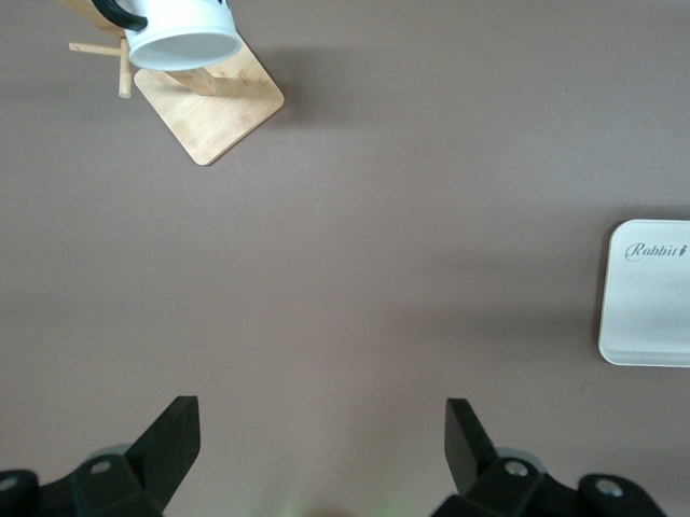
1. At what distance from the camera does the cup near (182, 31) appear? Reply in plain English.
The depth is 0.316 meters.
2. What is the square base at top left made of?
Wood
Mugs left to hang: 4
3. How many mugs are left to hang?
4 mugs
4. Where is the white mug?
On the peg stand
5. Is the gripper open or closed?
The gripper is open.
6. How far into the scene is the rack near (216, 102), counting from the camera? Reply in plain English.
0.595 meters or so.
